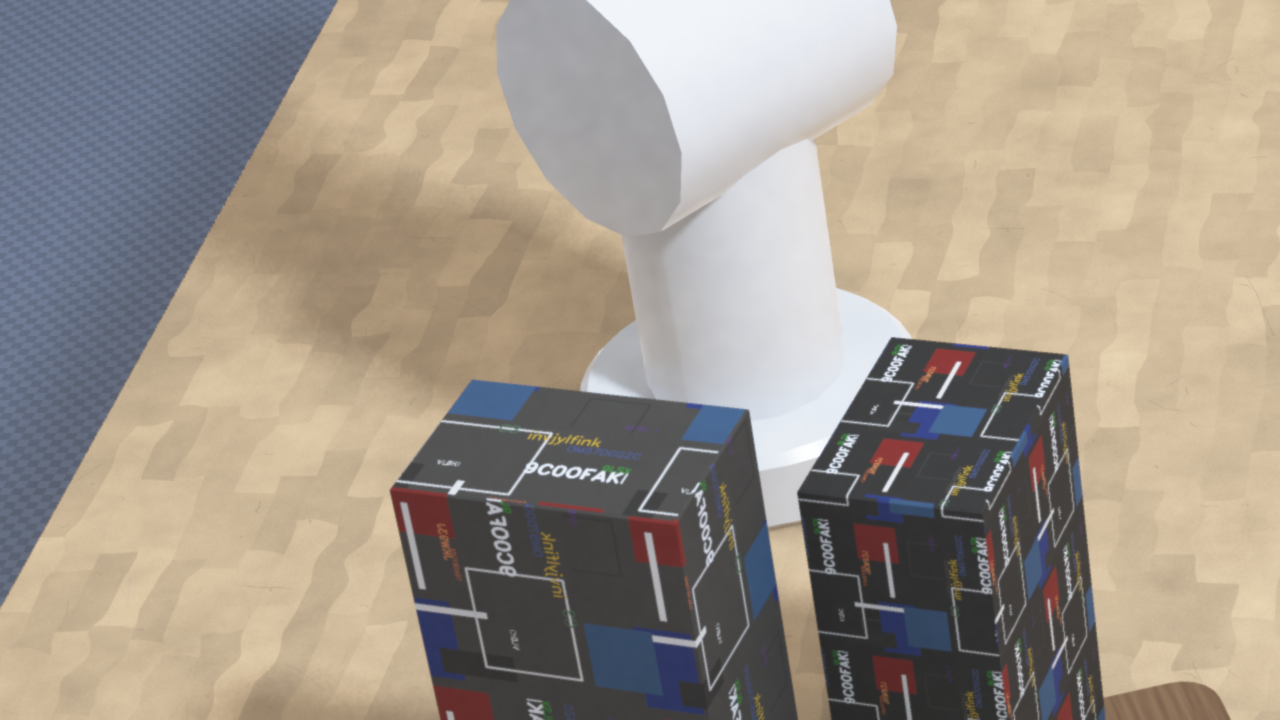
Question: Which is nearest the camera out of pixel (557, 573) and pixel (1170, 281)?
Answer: Pixel (557, 573).

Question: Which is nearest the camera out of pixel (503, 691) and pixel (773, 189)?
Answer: Pixel (503, 691).

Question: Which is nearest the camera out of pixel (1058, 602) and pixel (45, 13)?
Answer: Pixel (1058, 602).

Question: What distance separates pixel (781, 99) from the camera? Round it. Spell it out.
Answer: One hundred forty-four centimetres.

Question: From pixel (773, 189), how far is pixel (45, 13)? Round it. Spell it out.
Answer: Two hundred nineteen centimetres.

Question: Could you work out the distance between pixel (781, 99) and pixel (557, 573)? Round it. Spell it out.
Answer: Twenty-eight centimetres.

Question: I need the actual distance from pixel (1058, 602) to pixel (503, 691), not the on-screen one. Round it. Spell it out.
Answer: Twenty centimetres.

